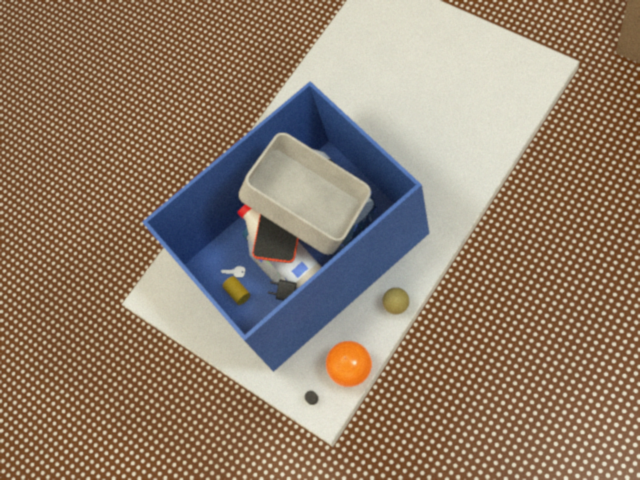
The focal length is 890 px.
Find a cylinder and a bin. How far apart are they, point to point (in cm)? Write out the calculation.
Cylinder: at (236, 290), depth ~ 170.3 cm
Bin: at (304, 193), depth ~ 157.2 cm
Offset across the image ~ 22.3 cm
Depth offset = 170.3 - 157.2 = 13.1 cm
Total distance = sqrt(offset across the image**2 + depth offset**2) = sqrt(22.3**2 + 13.1**2) = 25.9 cm
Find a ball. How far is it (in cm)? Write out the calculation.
Location: (395, 300)
Opposite edges: (384, 295), (407, 306)
Span in pixels = sqrt((407 - 384)**2 + (306 - 295)**2) = 25 px
Real span ~ 4.7 cm
Distance = focal length * real span / span in pixels = 890 * 4.7 / 25 = 167.3 cm
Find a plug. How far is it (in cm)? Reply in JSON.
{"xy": [283, 289], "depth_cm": 159.6}
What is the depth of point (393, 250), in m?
1.646
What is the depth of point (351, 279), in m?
1.603
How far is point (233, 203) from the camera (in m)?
1.740
